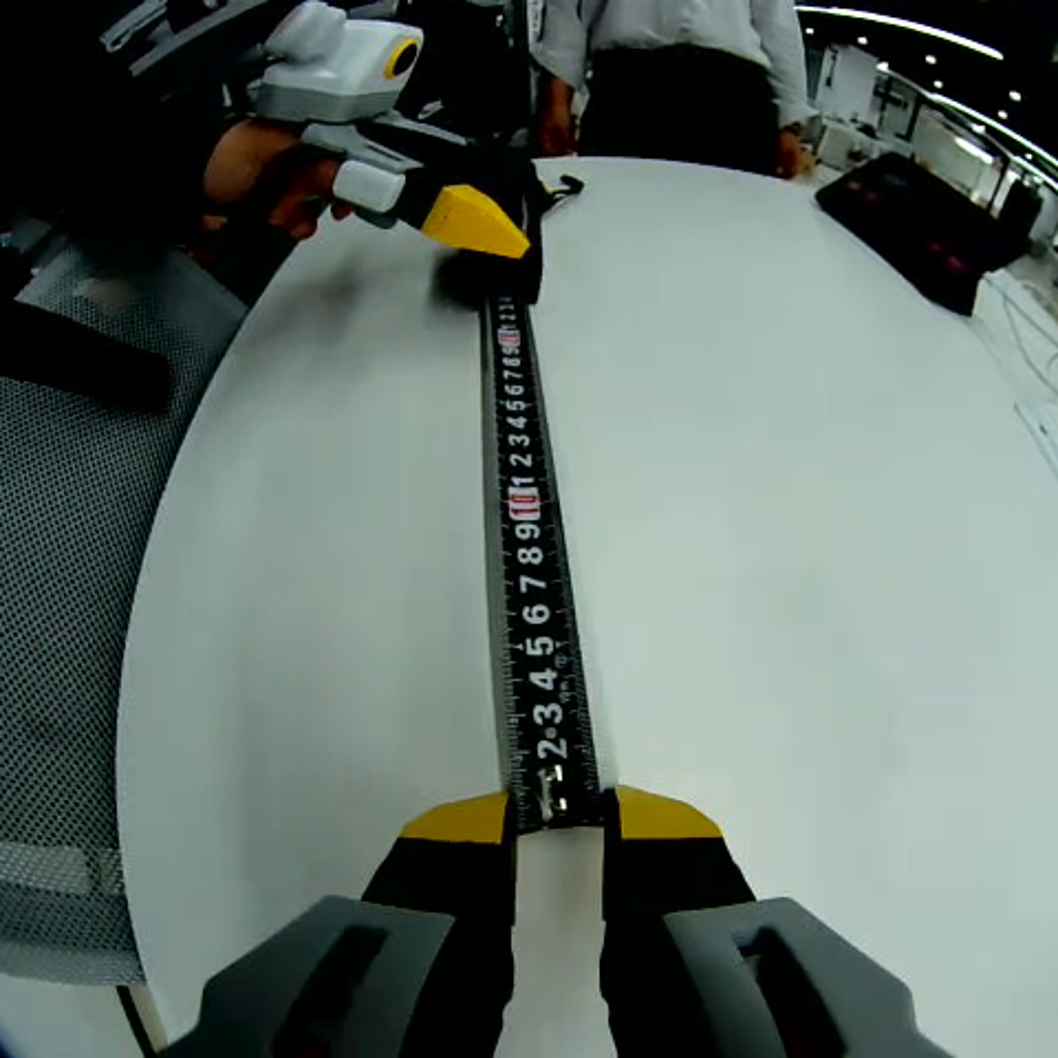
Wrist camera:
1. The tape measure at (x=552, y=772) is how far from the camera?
Maybe 10.7cm.
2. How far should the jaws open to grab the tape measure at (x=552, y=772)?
Somewhere near 2.4cm.
